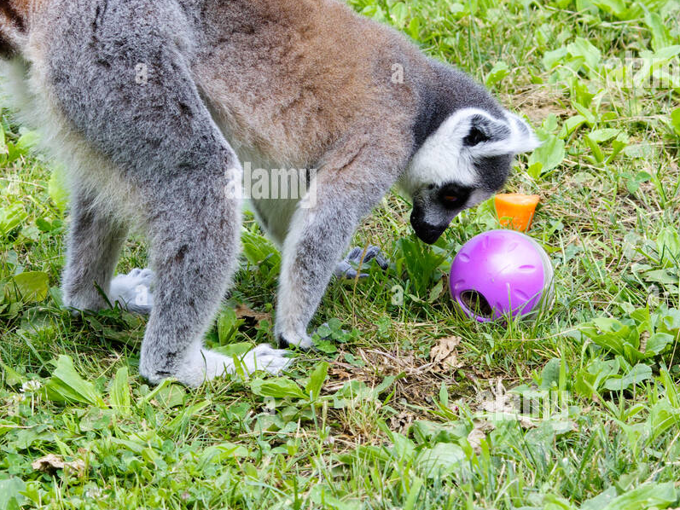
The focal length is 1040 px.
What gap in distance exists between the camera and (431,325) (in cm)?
417

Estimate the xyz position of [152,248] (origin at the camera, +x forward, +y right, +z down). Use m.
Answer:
(3.69, -0.67, -0.02)

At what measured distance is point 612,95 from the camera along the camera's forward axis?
17.8ft

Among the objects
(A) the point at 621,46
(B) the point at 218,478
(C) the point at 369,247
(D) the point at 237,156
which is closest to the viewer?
(B) the point at 218,478

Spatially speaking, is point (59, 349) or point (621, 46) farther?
point (621, 46)

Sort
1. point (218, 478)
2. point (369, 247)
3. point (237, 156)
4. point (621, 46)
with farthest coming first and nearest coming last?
point (621, 46) → point (369, 247) → point (237, 156) → point (218, 478)

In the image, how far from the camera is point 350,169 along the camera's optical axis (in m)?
4.08

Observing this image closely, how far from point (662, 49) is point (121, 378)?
342 cm

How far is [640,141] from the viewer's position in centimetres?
522

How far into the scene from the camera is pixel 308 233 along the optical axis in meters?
4.00

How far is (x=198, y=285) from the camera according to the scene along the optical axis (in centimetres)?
370

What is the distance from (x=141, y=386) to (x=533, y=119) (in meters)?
2.63

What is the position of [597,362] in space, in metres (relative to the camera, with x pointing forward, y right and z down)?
(3.74, 0.90, 0.38)

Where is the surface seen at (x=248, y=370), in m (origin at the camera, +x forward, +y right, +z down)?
(3.85, -0.34, 0.43)

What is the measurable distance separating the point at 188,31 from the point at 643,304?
209 centimetres

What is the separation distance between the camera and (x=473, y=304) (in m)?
4.17

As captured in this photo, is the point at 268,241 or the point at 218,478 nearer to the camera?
the point at 218,478

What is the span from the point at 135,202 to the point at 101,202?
28 centimetres

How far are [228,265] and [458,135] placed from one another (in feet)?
3.86

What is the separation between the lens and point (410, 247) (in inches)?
176

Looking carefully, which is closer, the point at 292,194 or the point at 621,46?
the point at 292,194

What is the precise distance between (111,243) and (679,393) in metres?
2.25

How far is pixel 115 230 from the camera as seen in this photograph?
4.25m
